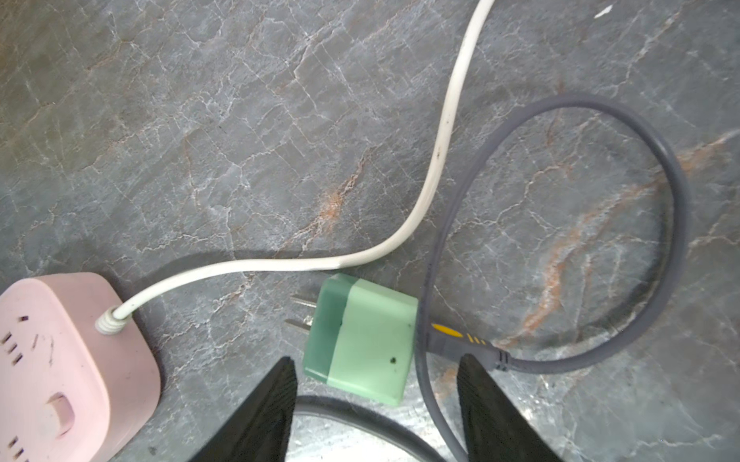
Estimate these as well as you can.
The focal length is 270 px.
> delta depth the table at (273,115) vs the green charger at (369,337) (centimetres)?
About 4.1cm.
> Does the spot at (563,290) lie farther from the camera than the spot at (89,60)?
Nope.
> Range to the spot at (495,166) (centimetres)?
About 12.8cm.
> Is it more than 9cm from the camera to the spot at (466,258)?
Yep.
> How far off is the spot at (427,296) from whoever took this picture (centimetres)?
About 13.2cm.
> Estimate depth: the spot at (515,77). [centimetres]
About 12.7cm.
